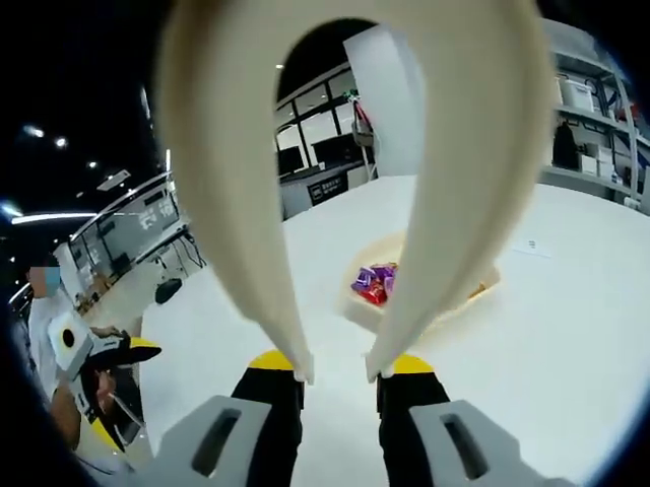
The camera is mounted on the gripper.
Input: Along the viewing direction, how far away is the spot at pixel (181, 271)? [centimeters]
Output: 249.9
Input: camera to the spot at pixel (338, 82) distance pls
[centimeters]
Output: 272.4
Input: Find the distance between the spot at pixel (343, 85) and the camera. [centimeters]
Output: 271.8
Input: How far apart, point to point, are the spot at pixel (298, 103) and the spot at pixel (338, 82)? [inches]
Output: 41.2
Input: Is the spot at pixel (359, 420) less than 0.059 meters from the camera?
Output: No
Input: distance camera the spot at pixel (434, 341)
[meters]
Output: 0.193
